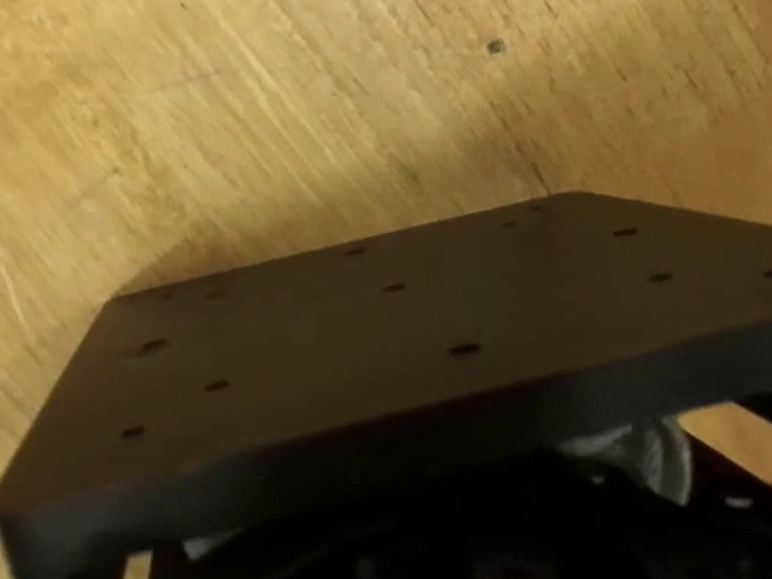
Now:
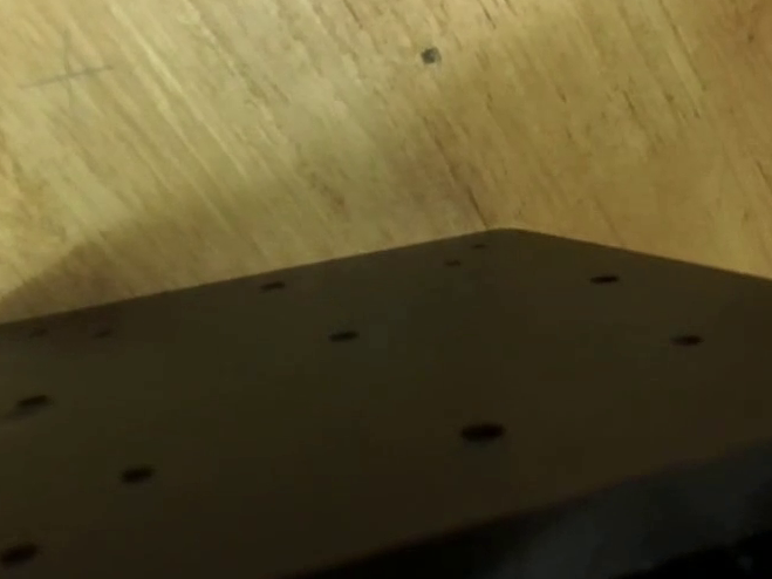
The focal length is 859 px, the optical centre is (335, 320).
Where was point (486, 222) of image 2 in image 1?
[550, 191]
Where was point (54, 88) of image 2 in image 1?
[174, 91]
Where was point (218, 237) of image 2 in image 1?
[310, 211]
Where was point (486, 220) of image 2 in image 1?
[550, 190]
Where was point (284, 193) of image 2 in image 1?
[366, 172]
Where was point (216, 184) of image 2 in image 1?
[307, 166]
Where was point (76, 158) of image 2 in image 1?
[193, 148]
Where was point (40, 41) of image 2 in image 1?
[163, 53]
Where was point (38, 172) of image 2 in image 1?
[162, 160]
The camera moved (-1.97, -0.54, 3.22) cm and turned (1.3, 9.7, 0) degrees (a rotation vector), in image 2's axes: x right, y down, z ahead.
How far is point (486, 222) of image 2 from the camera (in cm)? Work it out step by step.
In image 1: (550, 191)
Lens distortion: small
Without the rotation = (550, 191) rotated by (-1.3, -9.7, 0) degrees = (400, 214)
Parallax in x = 400 − 486 = -86 px
Pixels from centre = 400 − 335 = 65 px
Depth = (focal length × move right − pixels from centre × move ahead) / parallax = (859 × (-1.97) − 65 × 3.22) / (-86) = (-1692.23 − 209.3) / (-86) = -1901.53 / (-86) = 22.1 cm
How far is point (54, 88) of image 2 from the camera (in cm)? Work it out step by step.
In image 1: (174, 91)
Lens distortion: small
Without the rotation = (174, 91) rotated by (-1.3, -9.7, 0) degrees = (18, 101)
Parallax in x = 18 − 54 = -36 px
Pixels from centre = 18 − 335 = -317 px
Depth = (focal length × move right − pixels from centre × move ahead) / parallax = (859 × (-1.97) − (-317) × 3.22) / (-36) = (-1692.23 − (-1020.74)) / (-36) = -671.49 / (-36) = 18.7 cm
